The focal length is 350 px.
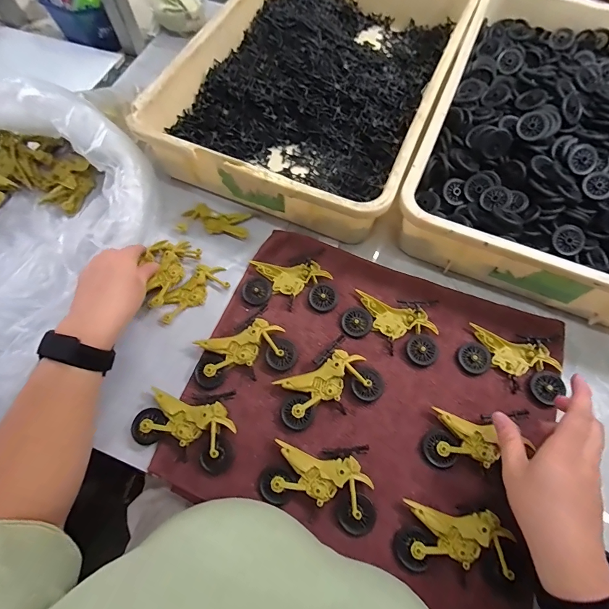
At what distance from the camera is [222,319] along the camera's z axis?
450 mm

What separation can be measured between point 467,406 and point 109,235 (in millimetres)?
479

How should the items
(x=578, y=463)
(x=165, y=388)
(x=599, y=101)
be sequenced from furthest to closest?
(x=599, y=101) → (x=165, y=388) → (x=578, y=463)

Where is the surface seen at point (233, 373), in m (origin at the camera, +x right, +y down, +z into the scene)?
(-0.083, 0.081, 0.415)

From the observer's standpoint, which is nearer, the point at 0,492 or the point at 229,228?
the point at 0,492

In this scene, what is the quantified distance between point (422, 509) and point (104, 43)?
35.45 inches

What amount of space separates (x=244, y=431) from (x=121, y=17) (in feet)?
2.303

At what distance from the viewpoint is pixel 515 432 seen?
32.4 cm

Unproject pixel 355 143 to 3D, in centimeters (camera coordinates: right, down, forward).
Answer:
(7.6, -24.1, 53.0)

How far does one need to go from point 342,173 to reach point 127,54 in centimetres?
47.7

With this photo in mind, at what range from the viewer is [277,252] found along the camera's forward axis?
481 millimetres

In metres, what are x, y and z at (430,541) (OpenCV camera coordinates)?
(0.123, 0.233, 0.348)

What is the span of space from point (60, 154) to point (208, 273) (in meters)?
0.324

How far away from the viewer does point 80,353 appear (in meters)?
0.332

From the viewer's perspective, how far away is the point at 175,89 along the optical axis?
50.2 centimetres

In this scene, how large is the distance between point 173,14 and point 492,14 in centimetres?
55.2

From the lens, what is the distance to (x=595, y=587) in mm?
253

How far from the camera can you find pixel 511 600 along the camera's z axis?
0.334 metres

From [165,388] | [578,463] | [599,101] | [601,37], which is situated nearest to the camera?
[578,463]

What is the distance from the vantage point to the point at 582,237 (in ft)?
1.444

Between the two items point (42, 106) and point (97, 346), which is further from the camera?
point (42, 106)

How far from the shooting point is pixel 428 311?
0.449m

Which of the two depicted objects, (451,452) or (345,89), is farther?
(345,89)
